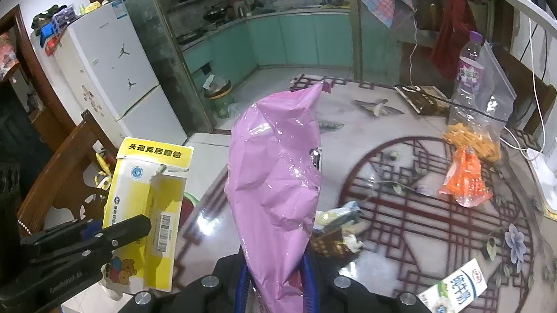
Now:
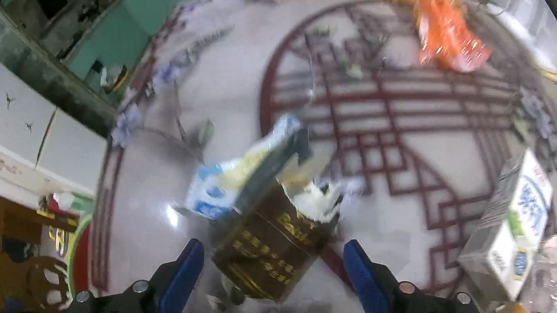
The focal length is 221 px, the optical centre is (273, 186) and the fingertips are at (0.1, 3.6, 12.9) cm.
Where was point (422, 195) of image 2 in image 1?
[401, 263]
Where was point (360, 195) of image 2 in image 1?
[370, 251]
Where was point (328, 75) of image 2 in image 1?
[382, 186]
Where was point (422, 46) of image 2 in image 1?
[443, 185]
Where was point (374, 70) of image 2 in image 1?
[408, 192]
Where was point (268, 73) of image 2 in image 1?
[352, 172]
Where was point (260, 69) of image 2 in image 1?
[349, 167]
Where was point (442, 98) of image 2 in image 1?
[439, 219]
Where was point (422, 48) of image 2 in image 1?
[443, 186]
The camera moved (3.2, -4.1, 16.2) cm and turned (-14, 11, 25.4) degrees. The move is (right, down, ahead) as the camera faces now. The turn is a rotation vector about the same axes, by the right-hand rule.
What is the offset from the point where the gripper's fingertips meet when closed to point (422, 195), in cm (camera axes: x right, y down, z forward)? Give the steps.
Match in image 1: (401, 263)
Lens distortion: too large to triangulate
Depth ~ 13.4 cm
Right of the camera ~ 10.8 cm
Down from the camera ~ 0.7 cm
From the fingertips = (right, down, depth) - fingertips = (10.8, 0.7, 13.4) - (0.1, 3.6, 12.9) = (10.7, -2.9, 0.5) cm
Would closing now pinch that exact spot? no
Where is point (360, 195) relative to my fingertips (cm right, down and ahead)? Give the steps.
Match in image 1: (370, 251)
Lens distortion: too large to triangulate
Depth ~ 14.6 cm
Right of the camera ~ 6.0 cm
Down from the camera ~ 0.7 cm
From the fingertips = (right, down, depth) - fingertips = (6.0, 0.7, 14.6) - (0.1, 3.6, 12.9) = (5.9, -2.9, 1.7) cm
Would closing now pinch that exact spot? no
